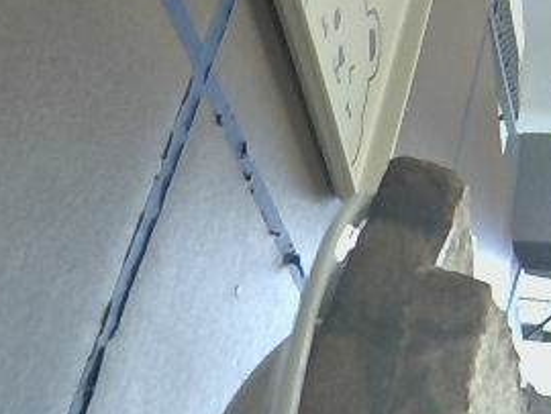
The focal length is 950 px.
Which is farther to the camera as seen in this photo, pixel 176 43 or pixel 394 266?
pixel 176 43

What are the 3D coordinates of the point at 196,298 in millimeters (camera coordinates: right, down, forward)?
(-30, 35, 362)

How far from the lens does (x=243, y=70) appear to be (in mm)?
382

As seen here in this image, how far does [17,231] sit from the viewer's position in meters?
0.247

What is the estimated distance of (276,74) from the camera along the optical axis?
1.359 ft

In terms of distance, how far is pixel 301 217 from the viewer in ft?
1.518

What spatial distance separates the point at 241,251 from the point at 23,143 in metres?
0.165

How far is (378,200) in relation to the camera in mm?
177

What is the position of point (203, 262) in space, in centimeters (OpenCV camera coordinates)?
(-2.8, 2.1, 36.3)

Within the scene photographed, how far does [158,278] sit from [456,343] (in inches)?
7.50

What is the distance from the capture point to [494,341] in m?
0.156

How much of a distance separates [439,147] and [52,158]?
0.545 m

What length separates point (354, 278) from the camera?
0.538 ft

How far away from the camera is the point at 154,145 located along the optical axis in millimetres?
317

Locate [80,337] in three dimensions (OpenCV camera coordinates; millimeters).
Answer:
(-59, 39, 281)

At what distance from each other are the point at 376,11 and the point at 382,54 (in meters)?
0.031

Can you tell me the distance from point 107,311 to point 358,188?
256 mm

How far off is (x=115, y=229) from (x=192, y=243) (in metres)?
0.060

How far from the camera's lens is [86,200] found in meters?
0.279
